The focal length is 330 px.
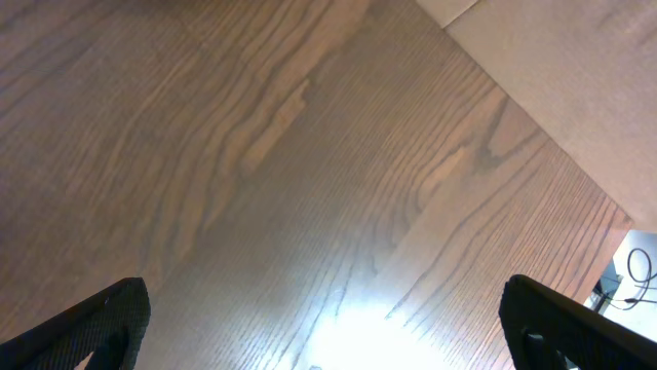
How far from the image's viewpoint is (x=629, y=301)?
1513 mm

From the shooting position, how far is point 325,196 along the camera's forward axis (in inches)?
14.37

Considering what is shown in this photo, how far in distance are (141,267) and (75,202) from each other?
0.285ft

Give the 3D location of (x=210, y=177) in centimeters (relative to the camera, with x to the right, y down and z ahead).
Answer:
(-11.7, -0.7, 34.0)

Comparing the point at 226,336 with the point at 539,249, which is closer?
the point at 226,336

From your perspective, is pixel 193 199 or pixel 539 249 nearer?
pixel 193 199

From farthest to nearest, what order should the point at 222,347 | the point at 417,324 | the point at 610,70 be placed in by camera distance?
the point at 417,324, the point at 222,347, the point at 610,70

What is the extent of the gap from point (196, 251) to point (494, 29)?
38.1cm

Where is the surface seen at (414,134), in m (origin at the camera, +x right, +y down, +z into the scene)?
(0.102, -0.057, 0.384)

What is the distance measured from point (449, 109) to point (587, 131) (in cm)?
15.2

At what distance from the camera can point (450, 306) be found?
0.399 m

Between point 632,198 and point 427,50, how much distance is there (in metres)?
0.318

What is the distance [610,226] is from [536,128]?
0.176m

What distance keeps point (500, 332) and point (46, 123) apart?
0.549 meters

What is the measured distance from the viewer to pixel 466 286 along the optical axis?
402 millimetres

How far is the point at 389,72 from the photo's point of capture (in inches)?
14.83

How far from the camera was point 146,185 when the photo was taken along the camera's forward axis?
0.328m

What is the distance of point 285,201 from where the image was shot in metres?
0.356

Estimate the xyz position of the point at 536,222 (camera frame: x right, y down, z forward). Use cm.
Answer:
(26.9, 4.9, 42.1)

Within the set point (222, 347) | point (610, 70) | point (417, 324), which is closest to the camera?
point (610, 70)

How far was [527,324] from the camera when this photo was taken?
83 mm

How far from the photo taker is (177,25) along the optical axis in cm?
33.1

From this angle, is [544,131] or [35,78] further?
[544,131]
